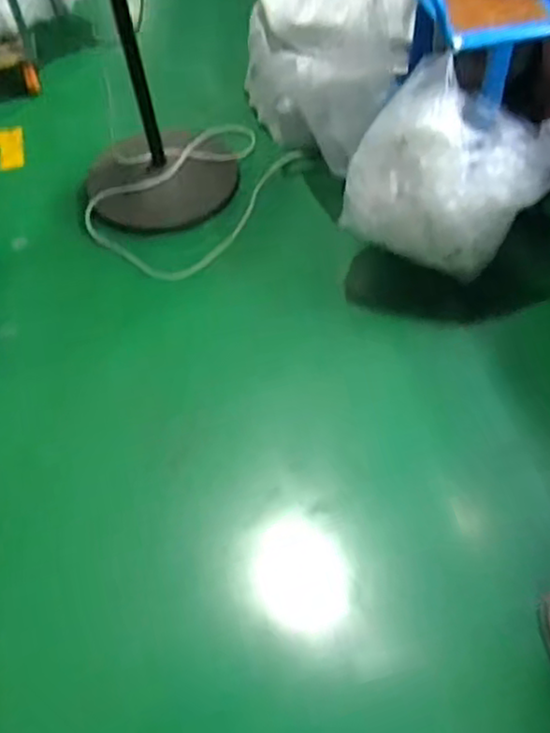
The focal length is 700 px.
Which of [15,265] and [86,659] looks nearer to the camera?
[86,659]

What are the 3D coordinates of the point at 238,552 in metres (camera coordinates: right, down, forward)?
(-0.070, 0.372, 1.511)

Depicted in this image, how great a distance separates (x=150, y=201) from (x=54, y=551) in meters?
0.91

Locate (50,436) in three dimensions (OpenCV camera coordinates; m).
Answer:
(-0.466, 0.138, 1.539)

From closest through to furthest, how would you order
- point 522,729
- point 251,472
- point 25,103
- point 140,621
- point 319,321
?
point 522,729
point 140,621
point 251,472
point 319,321
point 25,103

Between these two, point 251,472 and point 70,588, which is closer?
point 70,588

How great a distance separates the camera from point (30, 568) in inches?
53.91

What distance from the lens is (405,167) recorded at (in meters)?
1.41

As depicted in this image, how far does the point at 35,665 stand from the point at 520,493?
97.1 centimetres

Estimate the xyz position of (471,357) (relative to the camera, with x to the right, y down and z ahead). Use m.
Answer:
(0.449, -0.022, 1.587)

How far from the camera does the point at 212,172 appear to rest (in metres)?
1.87

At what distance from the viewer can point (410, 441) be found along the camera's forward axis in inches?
64.18

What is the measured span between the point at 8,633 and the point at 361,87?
55.11 inches

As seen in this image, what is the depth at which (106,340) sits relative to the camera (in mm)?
1704

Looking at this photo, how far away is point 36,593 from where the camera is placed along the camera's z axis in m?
1.36

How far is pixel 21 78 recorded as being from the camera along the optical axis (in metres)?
2.18

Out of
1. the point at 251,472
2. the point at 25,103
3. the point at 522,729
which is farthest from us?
the point at 25,103

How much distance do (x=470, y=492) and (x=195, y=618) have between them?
0.62 meters

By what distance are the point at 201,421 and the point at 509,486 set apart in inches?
26.97

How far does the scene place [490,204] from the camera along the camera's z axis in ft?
4.70

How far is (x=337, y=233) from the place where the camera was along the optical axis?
1.77 m

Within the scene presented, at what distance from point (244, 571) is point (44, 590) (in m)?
0.38
